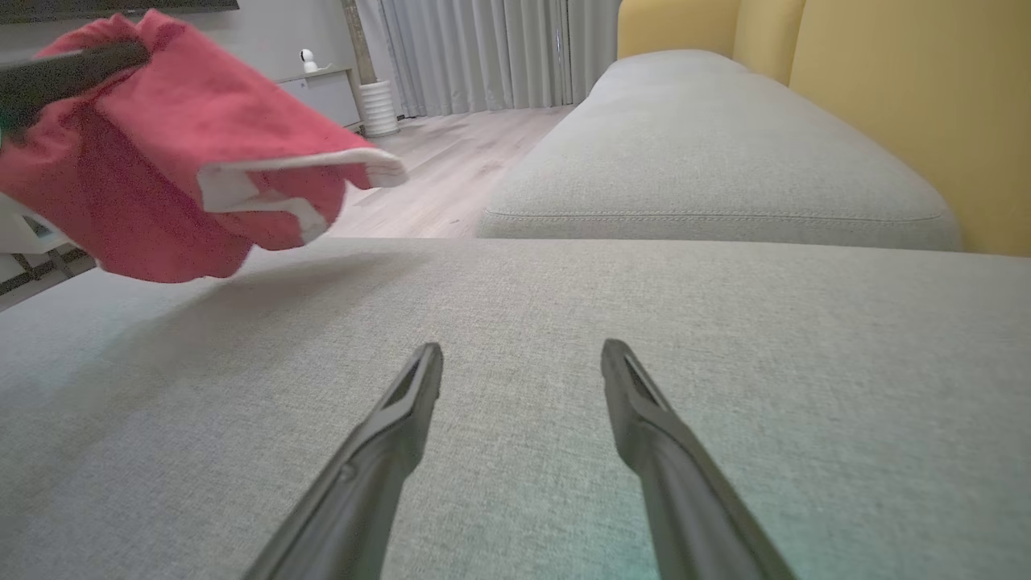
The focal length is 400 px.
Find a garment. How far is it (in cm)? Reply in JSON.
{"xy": [161, 161], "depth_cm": 20.1}
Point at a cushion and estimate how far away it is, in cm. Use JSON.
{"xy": [724, 321], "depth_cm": 19.8}
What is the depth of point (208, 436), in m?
0.176
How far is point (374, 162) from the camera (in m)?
0.255
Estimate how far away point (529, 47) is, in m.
3.078
